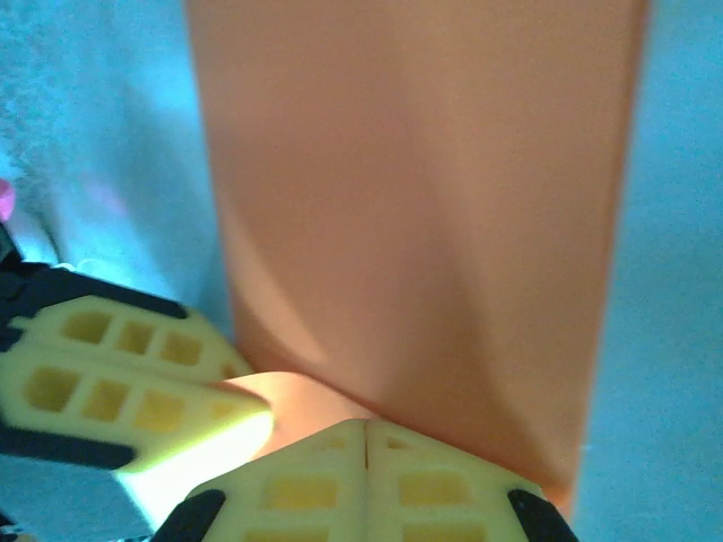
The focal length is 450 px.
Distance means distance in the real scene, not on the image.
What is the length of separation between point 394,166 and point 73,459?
0.09 m

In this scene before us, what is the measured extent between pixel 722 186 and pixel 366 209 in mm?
52

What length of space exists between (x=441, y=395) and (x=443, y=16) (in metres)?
0.06

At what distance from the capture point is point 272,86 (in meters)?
0.09

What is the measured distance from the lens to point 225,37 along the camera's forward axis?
0.327 ft

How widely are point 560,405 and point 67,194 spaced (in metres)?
0.27

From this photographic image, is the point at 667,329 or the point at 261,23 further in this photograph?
the point at 261,23

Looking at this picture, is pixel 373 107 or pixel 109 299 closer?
pixel 373 107

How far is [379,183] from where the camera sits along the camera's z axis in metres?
0.08

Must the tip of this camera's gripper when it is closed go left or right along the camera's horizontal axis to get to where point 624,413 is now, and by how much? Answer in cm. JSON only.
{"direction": "right", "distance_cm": 3.4}

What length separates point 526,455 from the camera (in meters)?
0.07

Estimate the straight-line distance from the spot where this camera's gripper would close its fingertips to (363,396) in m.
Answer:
0.01

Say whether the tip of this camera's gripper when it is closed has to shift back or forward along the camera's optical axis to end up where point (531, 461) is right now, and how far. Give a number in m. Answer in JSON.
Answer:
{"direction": "back", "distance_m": 0.024}

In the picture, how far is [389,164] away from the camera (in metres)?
0.07

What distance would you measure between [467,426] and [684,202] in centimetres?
4.8

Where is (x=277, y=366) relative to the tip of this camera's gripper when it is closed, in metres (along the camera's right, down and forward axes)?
(-0.024, -0.011, 0.028)

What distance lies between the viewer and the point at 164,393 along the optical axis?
108mm

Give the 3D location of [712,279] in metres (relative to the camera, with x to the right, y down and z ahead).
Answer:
(0.038, 0.000, 0.047)

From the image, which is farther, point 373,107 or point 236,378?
point 236,378

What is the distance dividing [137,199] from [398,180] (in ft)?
0.43

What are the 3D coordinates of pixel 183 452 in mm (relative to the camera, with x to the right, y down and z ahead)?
(-41, 41, 102)

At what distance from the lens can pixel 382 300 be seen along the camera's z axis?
0.09m

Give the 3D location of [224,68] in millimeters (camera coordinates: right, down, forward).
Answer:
(-32, -49, 103)

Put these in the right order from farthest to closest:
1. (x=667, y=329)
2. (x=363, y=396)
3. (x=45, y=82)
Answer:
(x=45, y=82)
(x=363, y=396)
(x=667, y=329)

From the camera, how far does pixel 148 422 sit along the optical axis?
10.5 cm

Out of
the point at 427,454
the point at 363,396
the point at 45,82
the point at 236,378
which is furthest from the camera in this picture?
the point at 45,82

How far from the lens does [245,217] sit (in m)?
0.11
